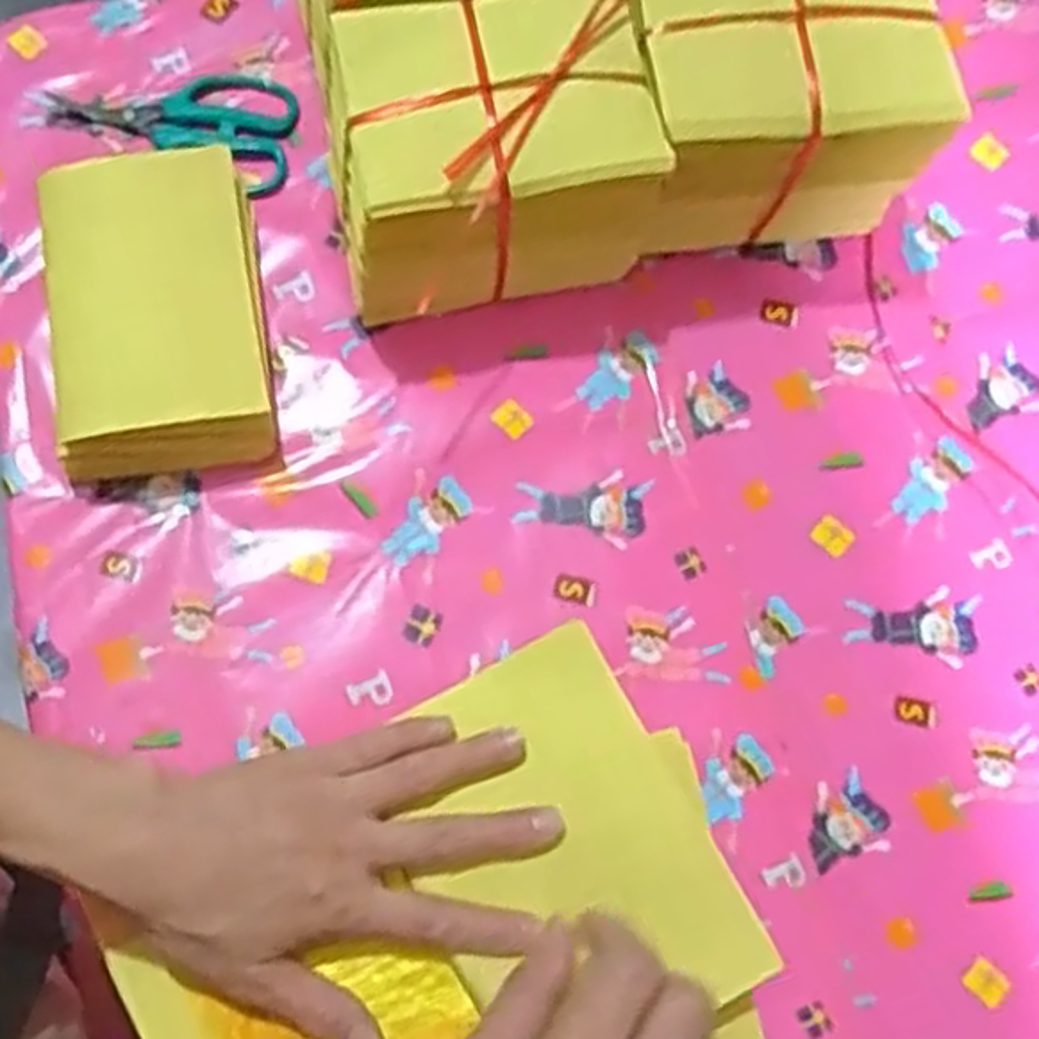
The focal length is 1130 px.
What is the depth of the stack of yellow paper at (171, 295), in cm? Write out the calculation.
Edge pixels: (139, 152), (171, 474)
Physical size ≈ 18.5 cm
Apparent size = √((171 - 139)² + (474 - 152)²) = 324 px
Depth = focal length · physical size / apparent size = 1130 · 18.5 / 324 = 64.5 cm
